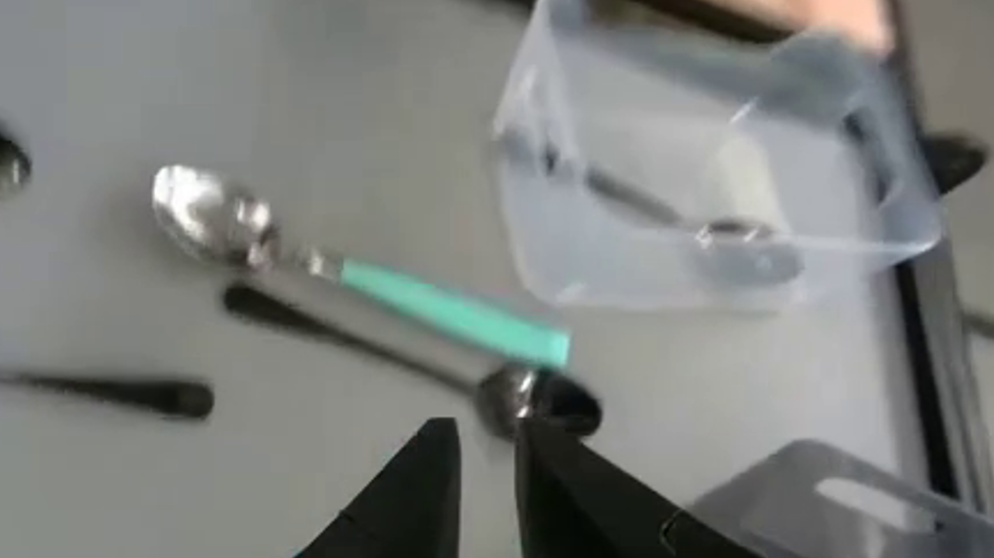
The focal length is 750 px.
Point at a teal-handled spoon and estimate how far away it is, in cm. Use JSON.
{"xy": [213, 217], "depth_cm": 31.6}
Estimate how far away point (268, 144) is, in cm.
35.6
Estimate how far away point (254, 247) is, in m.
0.320
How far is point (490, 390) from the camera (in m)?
0.332
